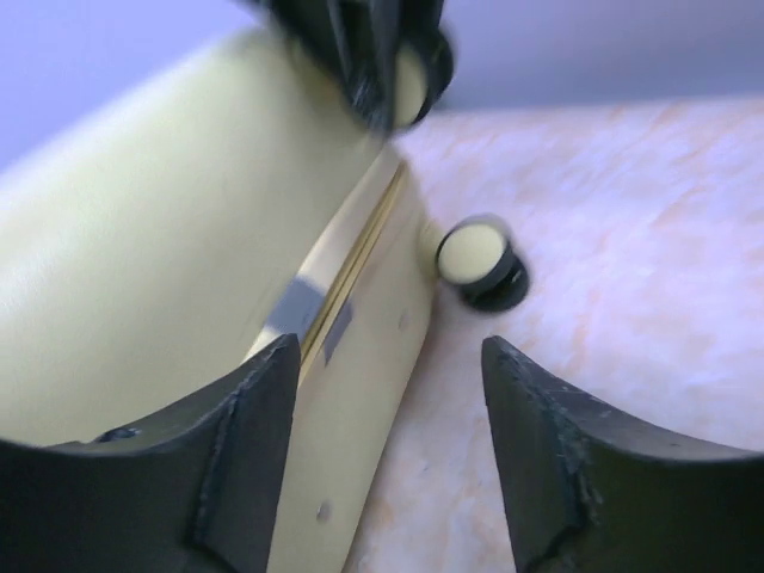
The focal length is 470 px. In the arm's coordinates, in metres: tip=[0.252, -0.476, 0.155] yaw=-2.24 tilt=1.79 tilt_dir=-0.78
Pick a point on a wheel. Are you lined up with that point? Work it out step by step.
Wheel: at (479, 263)
Going straight down, the gripper lands at: (521, 536)
Error right in the picture: about 0.023 m, after correcting for the viewing angle (in raw pixels, the point is left of the landing spot)
Error up in the picture: about 0.135 m
Picture right, in the arm's axes = (cos(yaw), sin(yaw)) = (cos(-2.24), sin(-2.24)) = (-0.620, -0.784)
Picture up, in the arm's axes = (-sin(yaw), cos(yaw)) = (0.784, -0.620)
Move = error right * picture right + error up * picture up = 0.023 * (-0.620, -0.784) + 0.135 * (0.784, -0.620) = (0.092, -0.102) m
Goal = tip + move = (0.252, -0.476) + (0.092, -0.102) = (0.344, -0.578) m
Length of the move = sqrt(0.092^2 + (-0.102)^2) = 0.137 m
Lined up (within 0.02 m)? 0.137 >= 0.02, so no
